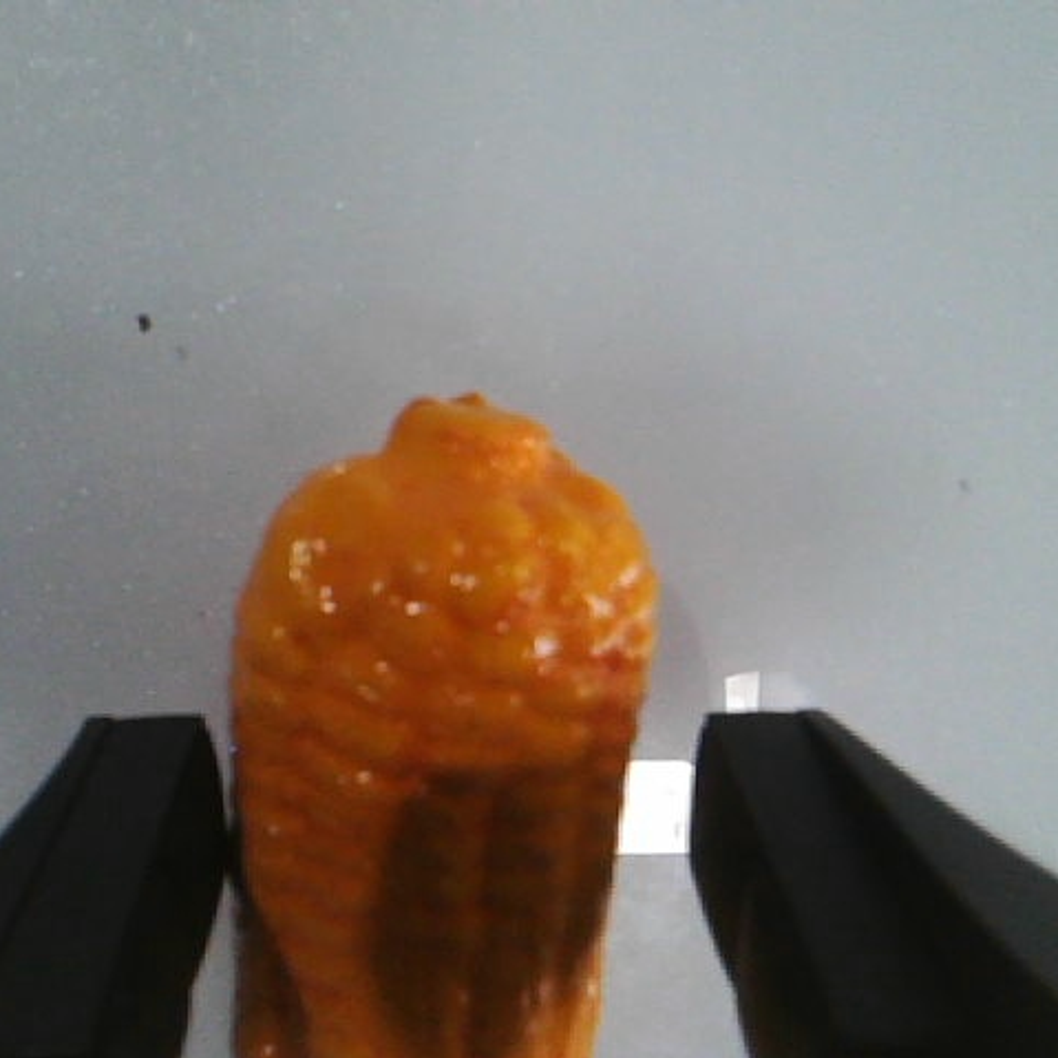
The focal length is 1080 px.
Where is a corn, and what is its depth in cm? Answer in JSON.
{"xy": [447, 639], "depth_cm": 9.9}
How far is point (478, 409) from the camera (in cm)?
10.8
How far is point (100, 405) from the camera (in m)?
0.138
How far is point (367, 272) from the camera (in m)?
0.136
